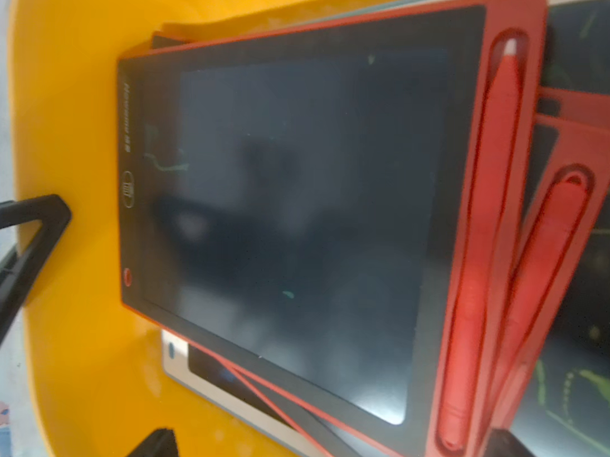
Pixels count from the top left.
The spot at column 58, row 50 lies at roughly 211 millimetres from the camera.
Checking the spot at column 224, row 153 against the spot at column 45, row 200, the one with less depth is the spot at column 224, row 153.
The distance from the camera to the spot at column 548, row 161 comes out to 101 millimetres.
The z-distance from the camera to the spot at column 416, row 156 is 119 millimetres.
